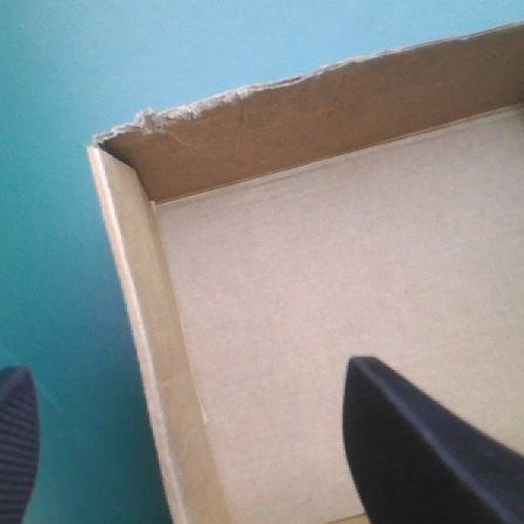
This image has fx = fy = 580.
1. Relative to where the hand is now, is the box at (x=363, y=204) left or right?
right
2. How far is the box in front of your fingers, counting only the gripper's forward direction?
183 mm
